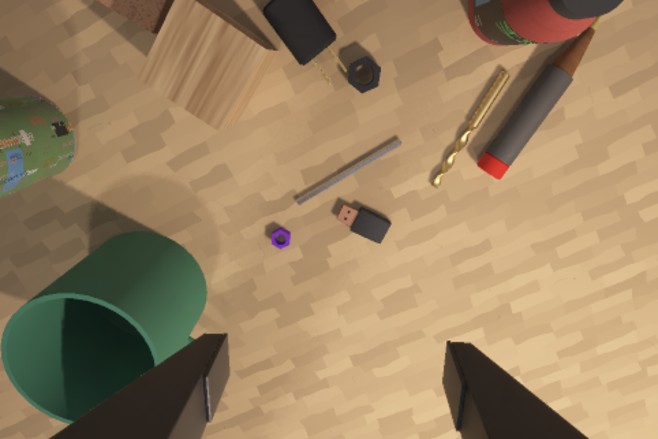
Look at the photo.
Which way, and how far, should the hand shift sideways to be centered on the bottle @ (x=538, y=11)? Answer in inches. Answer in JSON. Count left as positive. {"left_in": -3.3}
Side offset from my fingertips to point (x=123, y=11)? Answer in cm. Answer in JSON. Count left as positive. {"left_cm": 12.7}
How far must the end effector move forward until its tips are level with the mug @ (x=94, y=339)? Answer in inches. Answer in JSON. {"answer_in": 7.0}
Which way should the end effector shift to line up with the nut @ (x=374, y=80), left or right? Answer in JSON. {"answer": "right"}
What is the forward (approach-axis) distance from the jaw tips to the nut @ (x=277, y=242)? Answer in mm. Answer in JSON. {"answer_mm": 205}
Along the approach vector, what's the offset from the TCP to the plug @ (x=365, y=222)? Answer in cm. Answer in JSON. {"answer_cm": 20.2}
